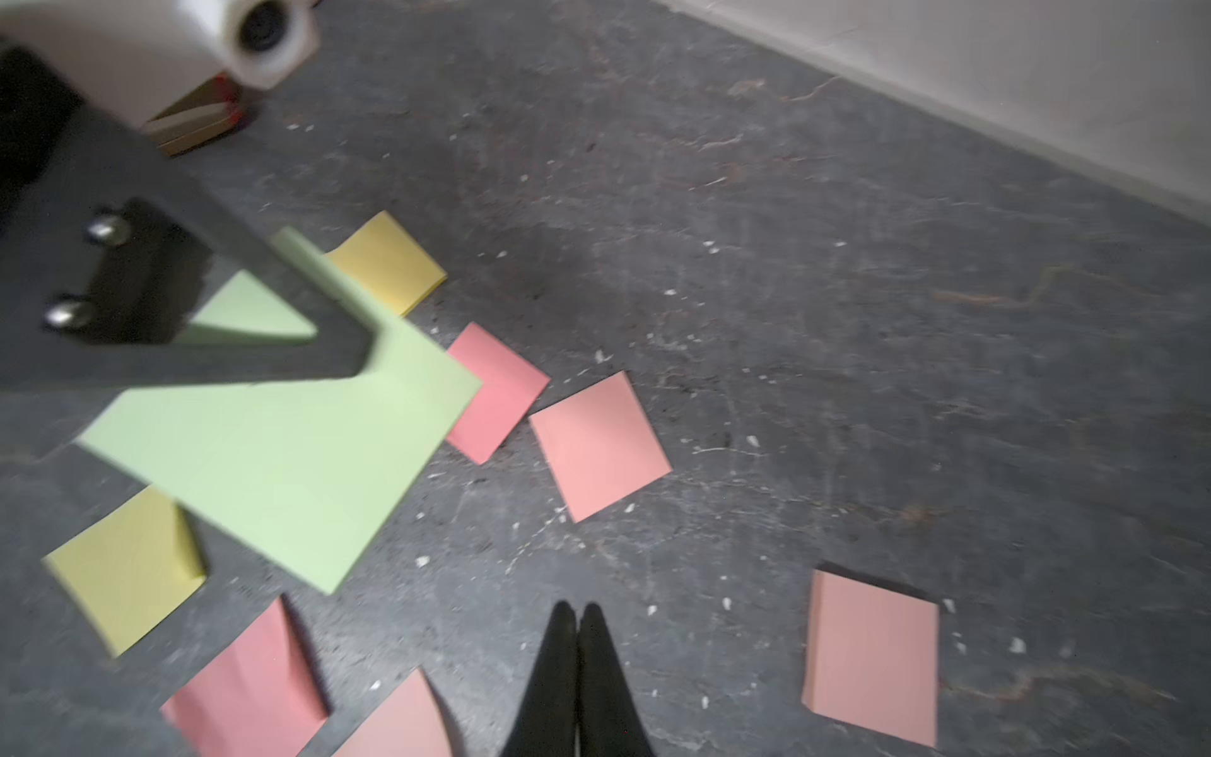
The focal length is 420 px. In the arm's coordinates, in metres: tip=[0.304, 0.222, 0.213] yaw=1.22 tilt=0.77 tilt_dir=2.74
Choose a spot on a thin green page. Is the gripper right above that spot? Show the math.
Thin green page: at (292, 461)
Spot straight below the gripper: (570, 554)
Error right in the image ≈ -0.088 m
Error up in the image ≈ 0.036 m
Image right, in the arm's axes = (cos(yaw), sin(yaw)) = (cos(1.22), sin(1.22)) = (0.344, 0.939)
Image up, in the arm's axes = (-sin(yaw), cos(yaw)) = (-0.939, 0.344)
Move = error right × image right + error up × image up = -0.088 × (0.344, 0.939) + 0.036 × (-0.939, 0.344) = (-0.064, -0.070) m
Goal = tip + move = (0.304, 0.222) + (-0.064, -0.070) = (0.240, 0.152) m
Length of the move = √((-0.064)² + (-0.070)²) = 0.095 m
Lined up (within 0.02 m)? 0.095 ≥ 0.02, so no
